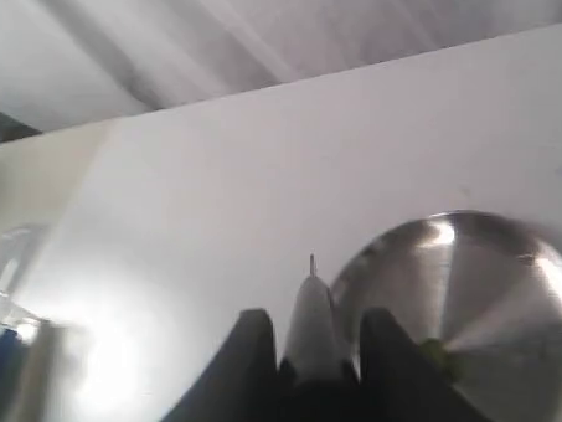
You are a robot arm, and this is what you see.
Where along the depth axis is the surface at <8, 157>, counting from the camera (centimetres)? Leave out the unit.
165.8

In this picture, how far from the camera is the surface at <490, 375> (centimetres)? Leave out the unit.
47.4

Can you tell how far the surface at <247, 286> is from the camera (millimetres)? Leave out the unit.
724

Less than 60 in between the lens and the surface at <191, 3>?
yep

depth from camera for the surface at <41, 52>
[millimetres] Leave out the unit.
1408

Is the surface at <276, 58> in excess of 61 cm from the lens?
yep

